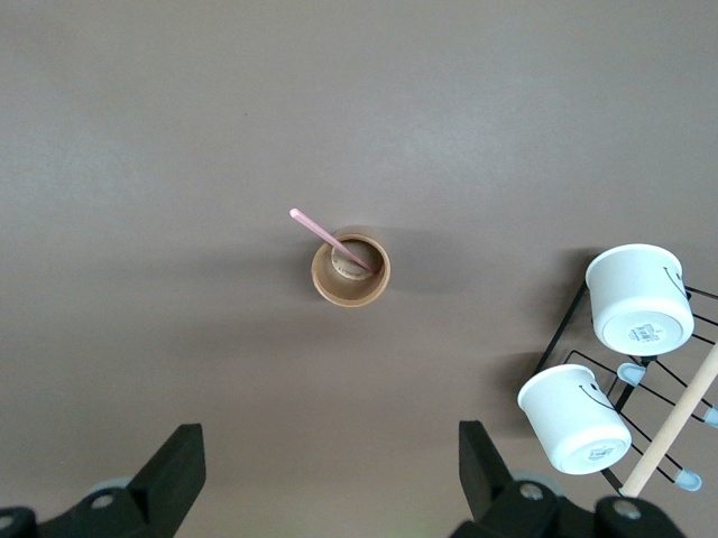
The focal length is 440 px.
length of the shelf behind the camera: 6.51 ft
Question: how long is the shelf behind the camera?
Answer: 6.51 ft

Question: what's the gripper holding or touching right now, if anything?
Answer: nothing, it looks empty

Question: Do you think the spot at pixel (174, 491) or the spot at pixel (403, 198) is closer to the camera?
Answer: The spot at pixel (174, 491) is in front.

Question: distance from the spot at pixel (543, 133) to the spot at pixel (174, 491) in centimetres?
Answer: They're about 55.1 cm apart.

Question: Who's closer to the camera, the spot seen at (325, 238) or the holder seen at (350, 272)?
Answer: The spot seen at (325, 238) is in front.

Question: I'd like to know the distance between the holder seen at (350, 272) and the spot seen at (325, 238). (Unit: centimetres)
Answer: Around 14.1 cm.

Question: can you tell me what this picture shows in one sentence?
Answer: a plain greyish surface seen from above with a small tan cup holding a pink stick, a black wire rack with two white smiley-face cups and a wooden bar at the right, and dark gripper fingers along the bottom edge.

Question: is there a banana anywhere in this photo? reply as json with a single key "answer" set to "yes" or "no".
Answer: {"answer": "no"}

